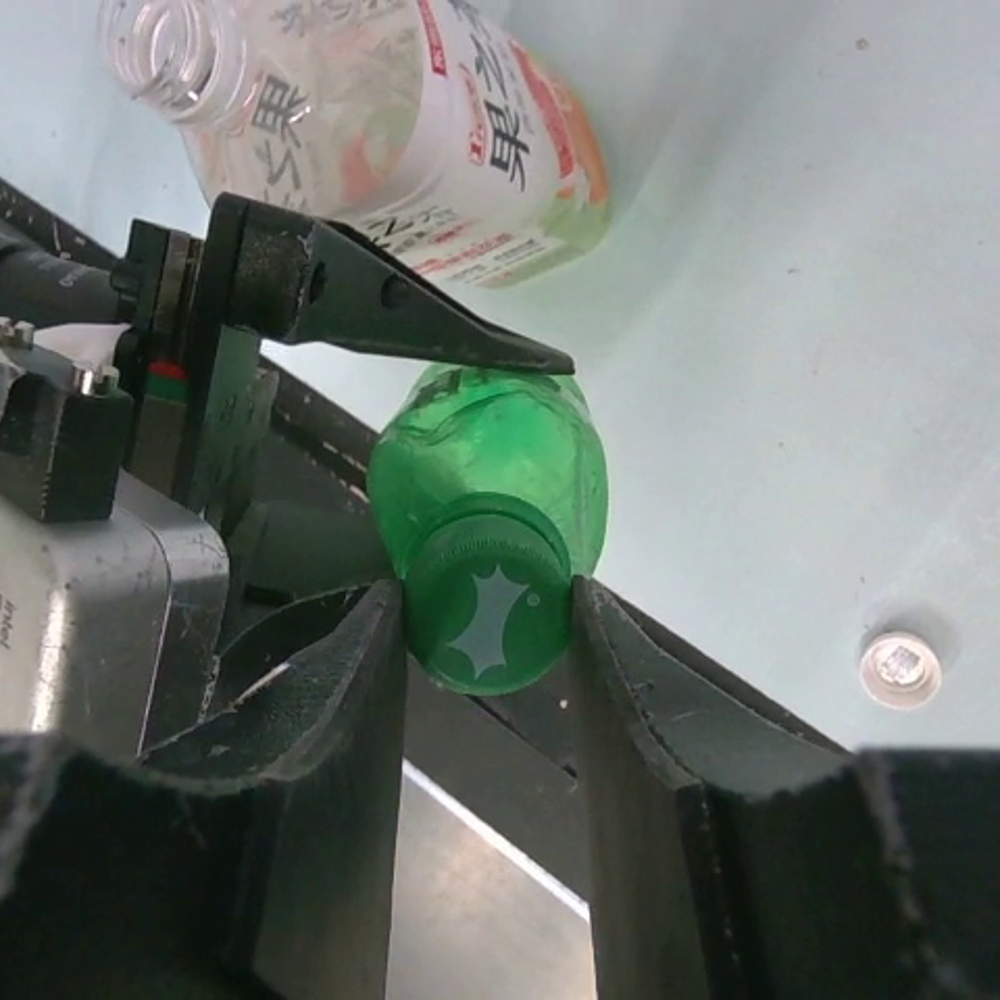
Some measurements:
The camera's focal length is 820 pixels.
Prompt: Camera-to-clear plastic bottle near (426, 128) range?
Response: Roughly 21.3 cm from the viewpoint.

